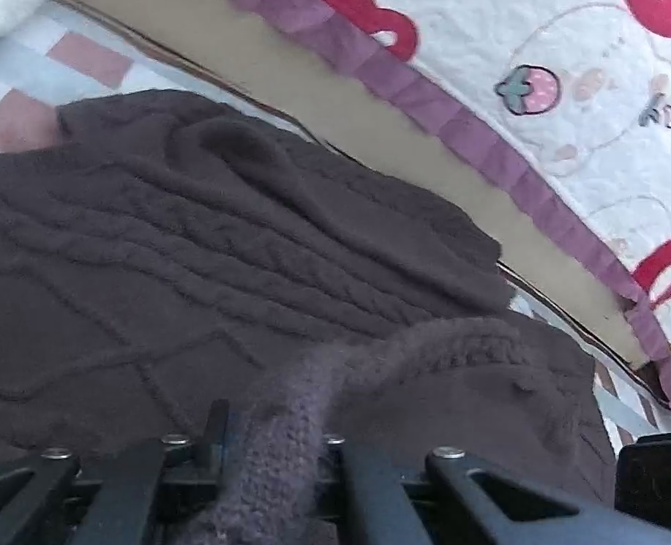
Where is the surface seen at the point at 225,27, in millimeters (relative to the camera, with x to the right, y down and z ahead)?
(-99, -240, 488)

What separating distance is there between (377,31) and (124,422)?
429 mm

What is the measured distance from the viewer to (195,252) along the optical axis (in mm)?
319

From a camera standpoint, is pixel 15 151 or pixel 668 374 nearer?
pixel 15 151

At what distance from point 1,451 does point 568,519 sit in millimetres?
205

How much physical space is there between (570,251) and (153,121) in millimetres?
589

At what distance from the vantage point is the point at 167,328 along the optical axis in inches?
11.15

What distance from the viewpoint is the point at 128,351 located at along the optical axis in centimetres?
25.8

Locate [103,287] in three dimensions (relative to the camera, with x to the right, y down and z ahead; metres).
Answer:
(-0.120, 0.007, 0.267)

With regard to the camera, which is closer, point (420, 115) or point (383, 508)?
point (383, 508)

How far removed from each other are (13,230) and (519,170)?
1.821 feet

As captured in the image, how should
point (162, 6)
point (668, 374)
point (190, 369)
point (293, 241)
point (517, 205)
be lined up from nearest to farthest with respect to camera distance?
point (190, 369) → point (293, 241) → point (162, 6) → point (517, 205) → point (668, 374)

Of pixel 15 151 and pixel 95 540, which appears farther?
pixel 15 151

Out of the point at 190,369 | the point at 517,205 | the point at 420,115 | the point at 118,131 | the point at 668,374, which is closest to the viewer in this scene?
the point at 190,369

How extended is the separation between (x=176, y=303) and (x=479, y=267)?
1.342 ft

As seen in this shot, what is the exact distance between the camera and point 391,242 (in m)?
0.468

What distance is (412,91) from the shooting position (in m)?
0.550

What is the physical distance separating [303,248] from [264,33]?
0.245 metres

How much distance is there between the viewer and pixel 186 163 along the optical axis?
1.172ft

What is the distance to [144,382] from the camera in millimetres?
255

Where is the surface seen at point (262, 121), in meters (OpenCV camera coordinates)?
(-0.063, -0.136, 0.476)

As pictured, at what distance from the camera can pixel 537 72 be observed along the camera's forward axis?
54.7cm

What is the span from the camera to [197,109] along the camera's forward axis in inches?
15.66
